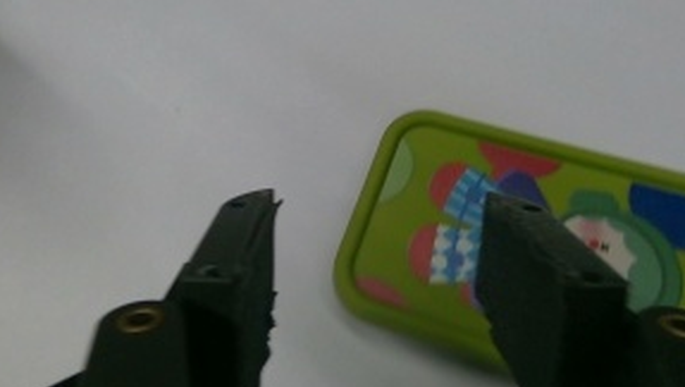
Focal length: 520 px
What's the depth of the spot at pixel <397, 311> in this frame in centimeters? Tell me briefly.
The camera is separated from the spot at pixel <397, 311> by 15.3cm.
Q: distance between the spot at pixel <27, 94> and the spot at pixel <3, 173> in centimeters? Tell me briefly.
The distance separating the spot at pixel <27, 94> and the spot at pixel <3, 173> is roughly 3.8cm.
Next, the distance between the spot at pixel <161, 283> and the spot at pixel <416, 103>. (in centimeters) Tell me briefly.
Straight-line distance, the spot at pixel <161, 283> to the spot at pixel <416, 103>: 11.2cm.
